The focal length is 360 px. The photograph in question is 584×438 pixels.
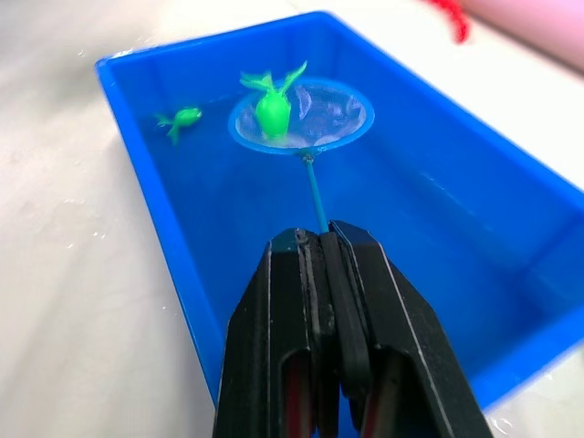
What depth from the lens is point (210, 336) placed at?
13.1 cm

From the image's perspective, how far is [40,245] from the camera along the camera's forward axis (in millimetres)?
254

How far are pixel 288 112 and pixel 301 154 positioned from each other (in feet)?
0.08

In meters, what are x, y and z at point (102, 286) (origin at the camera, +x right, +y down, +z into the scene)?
(-0.124, 0.046, 0.234)

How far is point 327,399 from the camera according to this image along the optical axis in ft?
0.20

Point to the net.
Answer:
(301, 116)

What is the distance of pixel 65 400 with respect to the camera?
19.0 cm

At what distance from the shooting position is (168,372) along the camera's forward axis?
199mm

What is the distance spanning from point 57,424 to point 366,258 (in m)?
0.20

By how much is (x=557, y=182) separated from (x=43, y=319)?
309 millimetres

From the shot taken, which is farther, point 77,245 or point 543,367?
point 77,245

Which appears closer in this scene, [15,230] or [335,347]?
[335,347]

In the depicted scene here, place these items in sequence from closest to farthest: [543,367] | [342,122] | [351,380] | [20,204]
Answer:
[351,380] < [543,367] < [342,122] < [20,204]

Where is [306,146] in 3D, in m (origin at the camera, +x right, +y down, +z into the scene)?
(0.008, -0.037, 0.193)

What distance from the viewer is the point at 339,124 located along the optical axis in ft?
0.65

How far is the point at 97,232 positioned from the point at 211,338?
0.17 m

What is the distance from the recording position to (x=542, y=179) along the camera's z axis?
0.630 ft

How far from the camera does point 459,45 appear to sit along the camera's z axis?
45.9 centimetres
